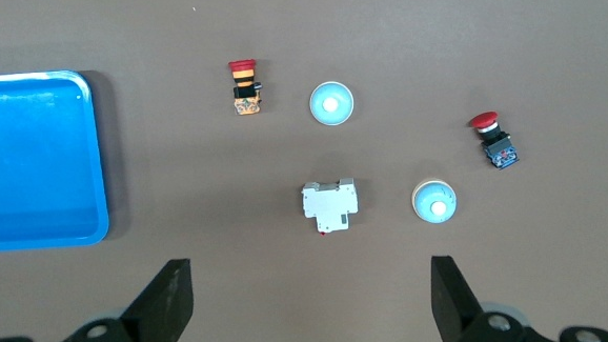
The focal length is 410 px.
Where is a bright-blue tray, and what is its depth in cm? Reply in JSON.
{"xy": [52, 183], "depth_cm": 62.4}
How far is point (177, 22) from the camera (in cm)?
59.4
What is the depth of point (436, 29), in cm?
58.4
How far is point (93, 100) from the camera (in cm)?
61.1
